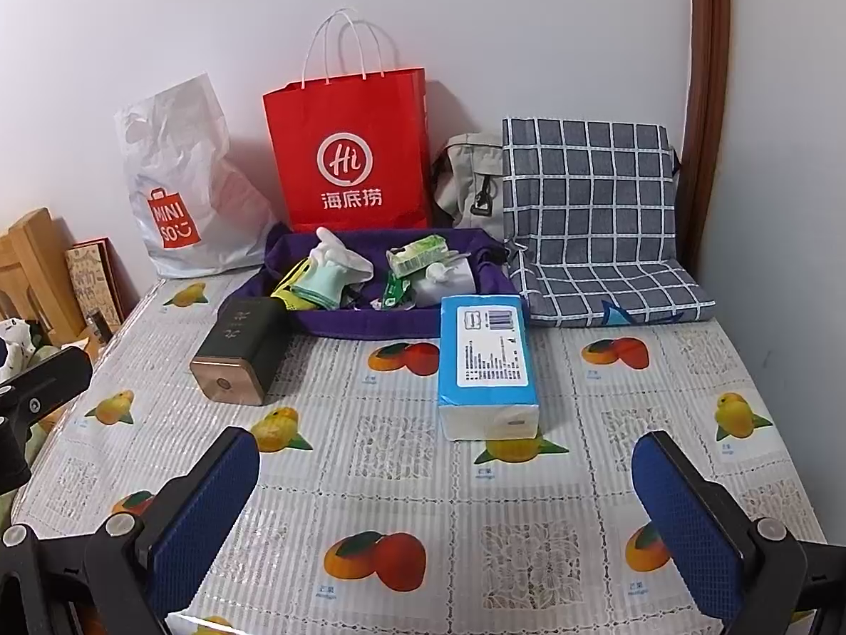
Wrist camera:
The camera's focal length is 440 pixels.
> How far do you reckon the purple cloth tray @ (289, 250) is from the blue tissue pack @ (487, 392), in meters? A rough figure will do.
0.45 meters
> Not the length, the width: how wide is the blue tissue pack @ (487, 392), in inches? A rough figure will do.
3 inches
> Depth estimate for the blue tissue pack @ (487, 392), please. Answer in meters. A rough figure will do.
0.38 meters
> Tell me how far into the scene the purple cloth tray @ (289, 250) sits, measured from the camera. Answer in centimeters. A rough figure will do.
68 centimeters
